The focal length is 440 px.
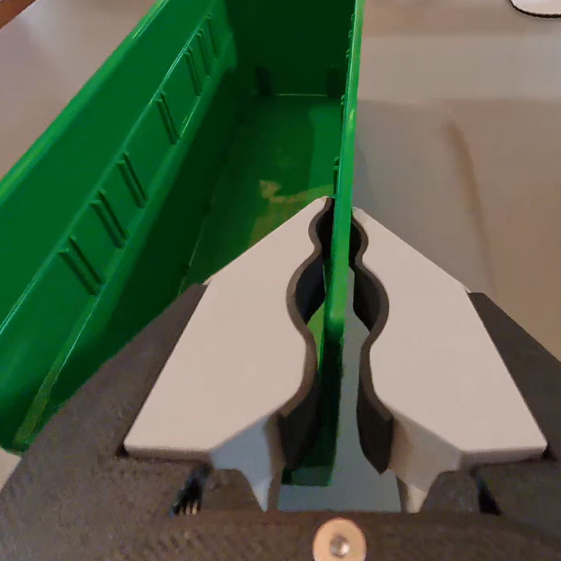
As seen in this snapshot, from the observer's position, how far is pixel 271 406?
7.3cm

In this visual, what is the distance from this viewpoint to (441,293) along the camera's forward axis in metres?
0.090

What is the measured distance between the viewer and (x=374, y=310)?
0.325ft

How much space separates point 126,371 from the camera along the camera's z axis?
0.082 metres

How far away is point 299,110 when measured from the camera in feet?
1.058

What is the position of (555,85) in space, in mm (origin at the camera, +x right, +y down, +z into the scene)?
(221, -157, 310)

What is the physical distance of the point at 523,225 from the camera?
0.233 meters

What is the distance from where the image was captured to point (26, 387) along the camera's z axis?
14.8 centimetres

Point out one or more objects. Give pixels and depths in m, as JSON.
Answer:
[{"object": "grey mat", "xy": [533, 234], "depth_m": 0.228}, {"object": "long green bin", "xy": [95, 234], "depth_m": 0.176}]

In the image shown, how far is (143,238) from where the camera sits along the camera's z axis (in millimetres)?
205
